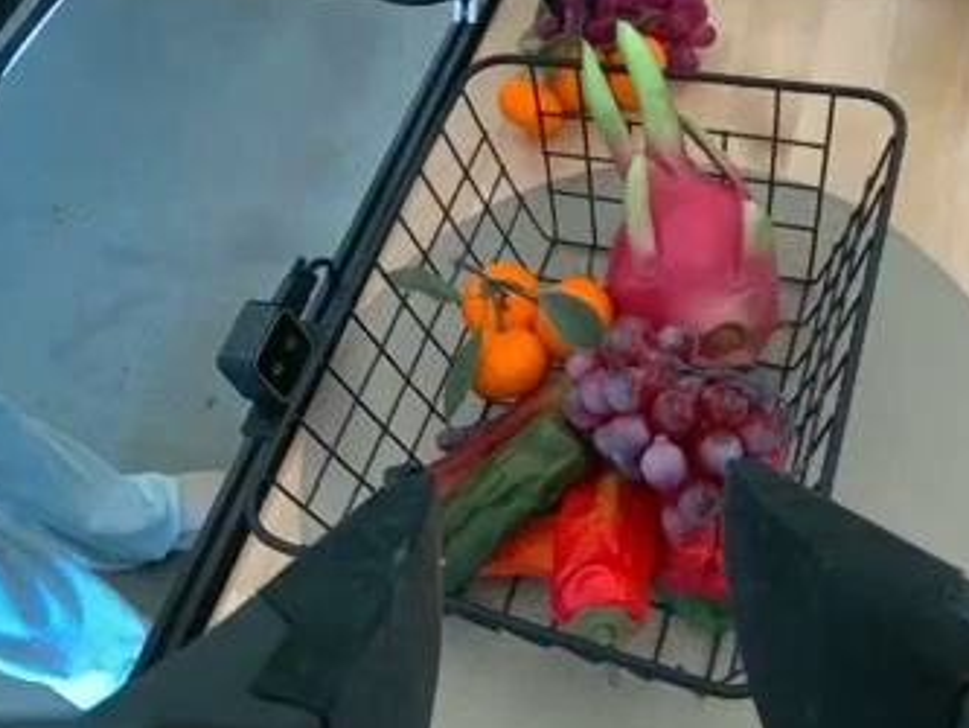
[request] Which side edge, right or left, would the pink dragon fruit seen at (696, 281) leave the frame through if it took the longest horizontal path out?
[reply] Left
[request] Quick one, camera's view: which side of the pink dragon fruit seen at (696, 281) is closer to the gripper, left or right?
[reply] Left
